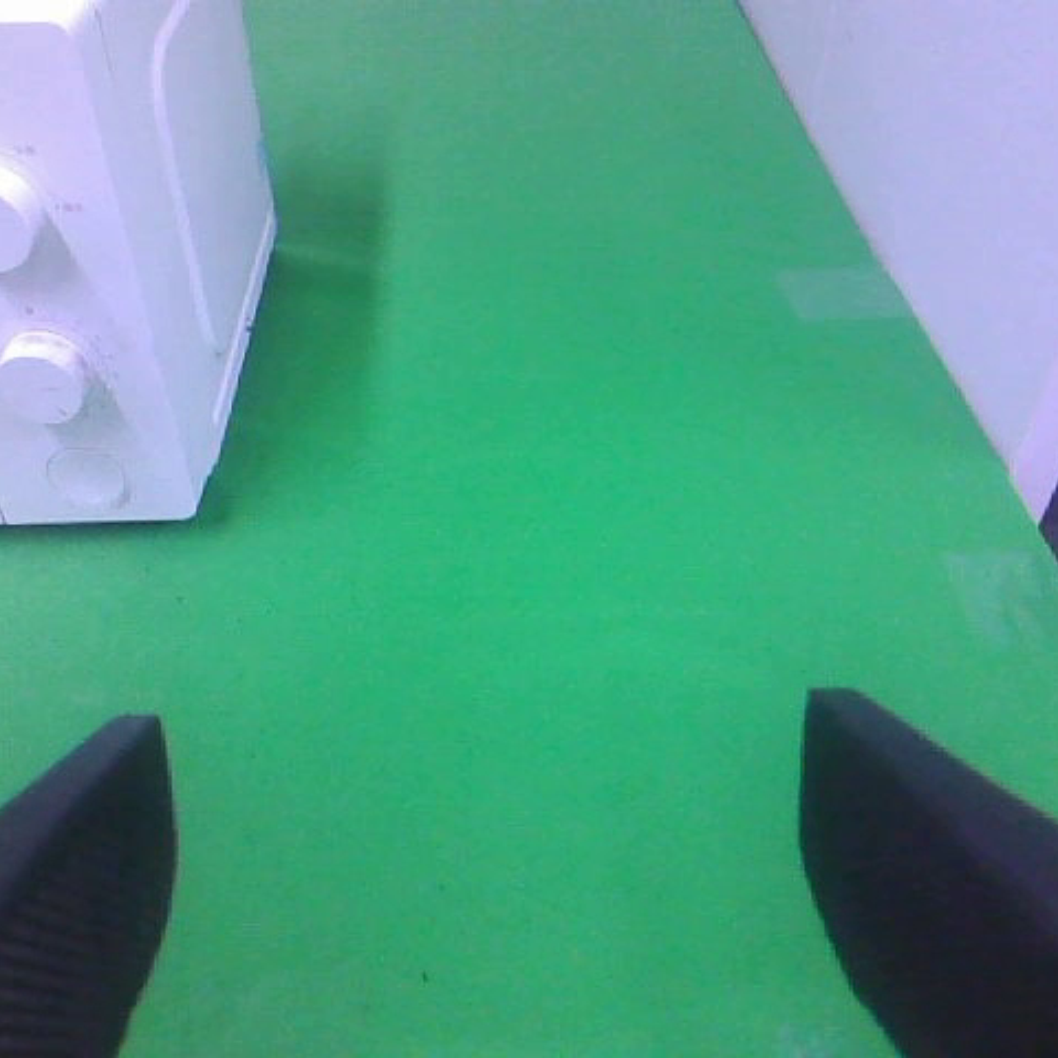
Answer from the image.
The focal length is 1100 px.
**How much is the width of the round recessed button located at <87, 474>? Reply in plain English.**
Probably around 3.4 cm.

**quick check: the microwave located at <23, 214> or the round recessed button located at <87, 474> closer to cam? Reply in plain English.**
Looks like the microwave.

